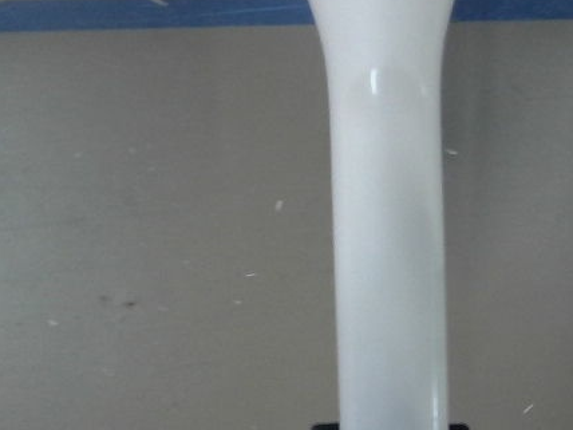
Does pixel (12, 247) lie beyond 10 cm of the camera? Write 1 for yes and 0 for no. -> 1
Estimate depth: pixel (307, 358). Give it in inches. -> Close to 10.9 in.
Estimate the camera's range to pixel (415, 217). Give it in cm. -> Pixel (415, 217) sits about 12.8 cm away.
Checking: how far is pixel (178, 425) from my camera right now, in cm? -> Approximately 27.8 cm.
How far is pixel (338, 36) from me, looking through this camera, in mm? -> About 130 mm.
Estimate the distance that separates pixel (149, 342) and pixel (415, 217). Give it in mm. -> About 166 mm apart.
